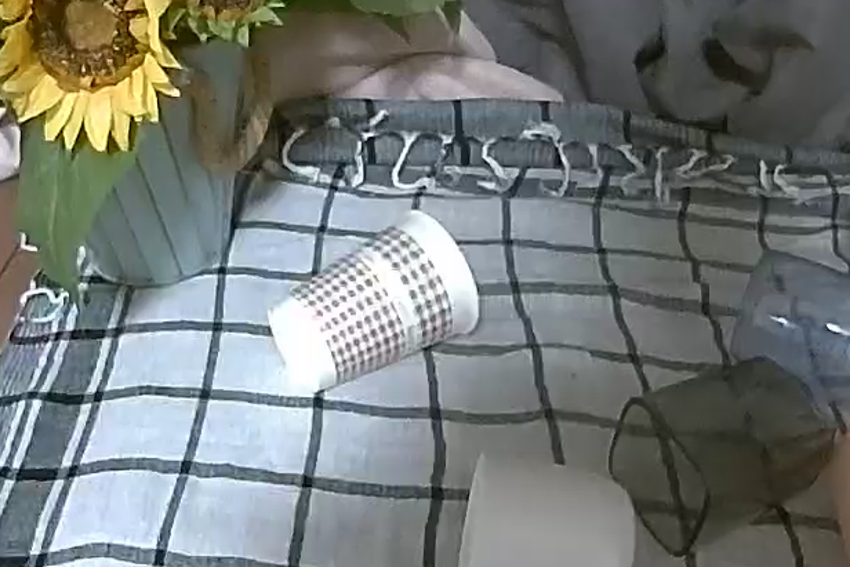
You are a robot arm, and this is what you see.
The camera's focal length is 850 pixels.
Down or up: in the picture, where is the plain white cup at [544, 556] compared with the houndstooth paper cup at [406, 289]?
down
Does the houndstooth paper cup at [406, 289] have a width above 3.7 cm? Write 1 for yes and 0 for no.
1
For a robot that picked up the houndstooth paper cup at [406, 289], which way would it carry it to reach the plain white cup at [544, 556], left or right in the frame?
right
